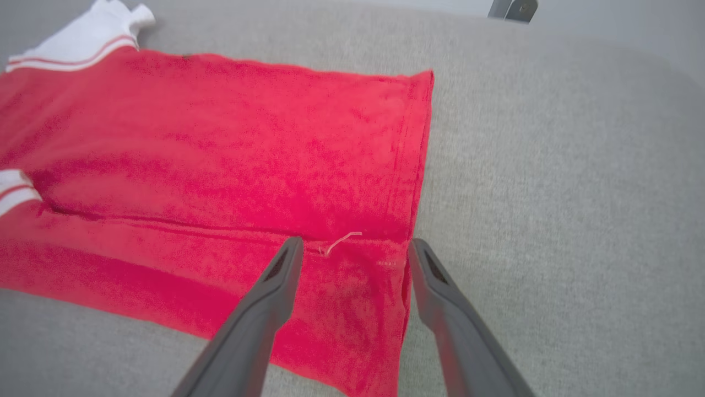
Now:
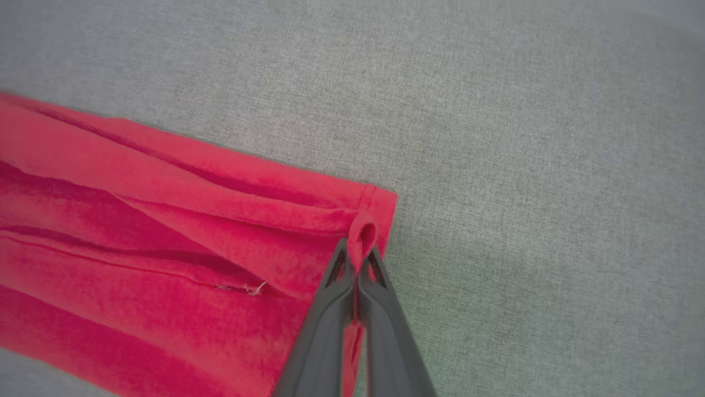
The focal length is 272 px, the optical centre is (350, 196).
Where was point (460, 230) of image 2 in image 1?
[475, 204]
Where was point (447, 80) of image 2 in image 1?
[454, 97]
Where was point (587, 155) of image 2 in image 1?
[568, 146]
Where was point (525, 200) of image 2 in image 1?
[524, 181]
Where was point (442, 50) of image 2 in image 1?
[448, 76]
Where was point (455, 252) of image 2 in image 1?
[474, 221]
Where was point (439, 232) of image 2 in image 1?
[460, 207]
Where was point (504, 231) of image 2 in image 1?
[510, 203]
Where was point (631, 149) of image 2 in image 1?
[604, 140]
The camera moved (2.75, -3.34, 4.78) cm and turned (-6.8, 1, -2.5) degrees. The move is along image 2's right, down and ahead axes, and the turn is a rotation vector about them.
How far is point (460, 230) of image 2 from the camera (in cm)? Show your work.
Match in image 1: (475, 204)
Lens distortion: small
Without the rotation = (475, 204) rotated by (6.8, -1, 2.5) degrees = (470, 177)
Disparity in y = 177 - 230 = -53 px
Pixels from centre = 177 - 196 = -19 px
Depth = (focal length * move down - pixels from centre * move ahead) / disparity = (272 * (-3.34) - (-19) * 4.78) / (-53) = (-908.48 - (-90.82)) / (-53) = -817.66 / (-53) = 15.4 cm
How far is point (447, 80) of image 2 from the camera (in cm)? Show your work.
Match in image 1: (454, 97)
Lens distortion: small
Without the rotation = (454, 97) rotated by (6.8, -1, 2.5) degrees = (459, 64)
Disparity in y = 64 - 80 = -16 px
Pixels from centre = 64 - 196 = -132 px
Depth = (focal length * move down - pixels from centre * move ahead) / disparity = (272 * (-3.34) - (-132) * 4.78) / (-16) = (-908.48 - (-630.96)) / (-16) = -277.52 / (-16) = 17.3 cm
